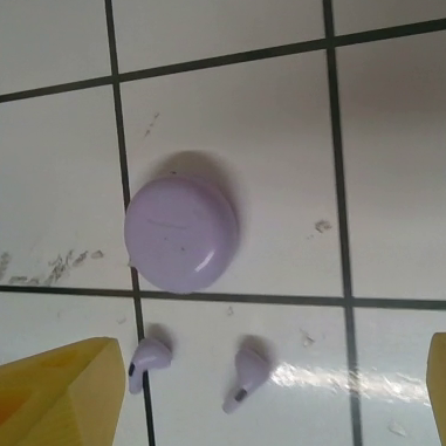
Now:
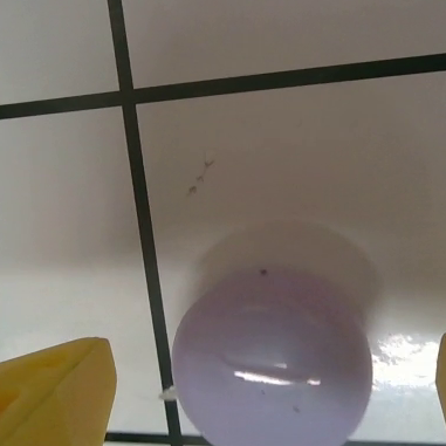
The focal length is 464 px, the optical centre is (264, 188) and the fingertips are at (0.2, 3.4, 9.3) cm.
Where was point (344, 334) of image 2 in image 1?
[215, 208]
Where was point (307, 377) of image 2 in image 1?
[190, 229]
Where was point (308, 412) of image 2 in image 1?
[189, 250]
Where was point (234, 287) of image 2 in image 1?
[161, 182]
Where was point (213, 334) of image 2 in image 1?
[144, 205]
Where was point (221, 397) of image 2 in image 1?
[146, 243]
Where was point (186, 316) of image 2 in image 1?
[134, 197]
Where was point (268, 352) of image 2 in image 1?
[171, 215]
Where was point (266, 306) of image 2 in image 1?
[170, 187]
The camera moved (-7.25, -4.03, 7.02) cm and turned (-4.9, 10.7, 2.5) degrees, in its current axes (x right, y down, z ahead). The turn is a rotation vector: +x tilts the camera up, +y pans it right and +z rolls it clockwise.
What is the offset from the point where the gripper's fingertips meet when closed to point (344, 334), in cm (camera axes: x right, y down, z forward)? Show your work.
Same point in image 1: (215, 208)
Lens distortion: small
Corrected for the turn = (215, 208) rotated by (4.9, -10.7, -2.5) degrees = (125, 172)
Disparity in x = 125 - 344 = -219 px
Pixels from centre = 125 - 264 = -139 px
Depth = (focal length * move right - pixels from centre * move ahead) / disparity = (464 * (-7.25) - (-139) * 7.02) / (-219) = (-3364 - (-975.78)) / (-219) = -2388.22 / (-219) = 10.9 cm
Right of the camera = (x - centre x) * depth / focal length = (344 - 264) * 10.9 / 464 = 1.9 cm
Down from the camera = (y - centre y) * depth / focal length = (334 - 188) * 10.9 / 464 = 3.4 cm
From the fingertips = (right, down, depth) - fingertips = (1.9, 3.4, 10.9) - (0.2, 3.4, 9.3) = (1.7, 0.0, 1.6) cm
Is that point where the fingertips would close? maybe
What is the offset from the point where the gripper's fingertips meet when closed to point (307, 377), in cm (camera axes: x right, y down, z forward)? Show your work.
Same point in image 1: (190, 229)
Lens distortion: small
Corrected for the turn = (190, 229) rotated by (4.9, -10.7, -2.5) degrees = (99, 195)
Disparity in x = 99 - 307 = -208 px
Pixels from centre = 99 - 264 = -165 px
Depth = (focal length * move right - pixels from centre * move ahead) / disparity = (464 * (-7.25) - (-165) * 7.02) / (-208) = (-3364 - (-1158.3)) / (-208) = -2205.7 / (-208) = 10.6 cm
Right of the camera = (x - centre x) * depth / focal length = (307 - 264) * 10.6 / 464 = 1.0 cm
Down from the camera = (y - centre y) * depth / focal length = (377 - 188) * 10.6 / 464 = 4.3 cm
From the fingertips = (right, down, depth) - fingertips = (1.0, 4.3, 10.6) - (0.2, 3.4, 9.3) = (0.8, 0.9, 1.3) cm
Is that point where the fingertips would close? maybe
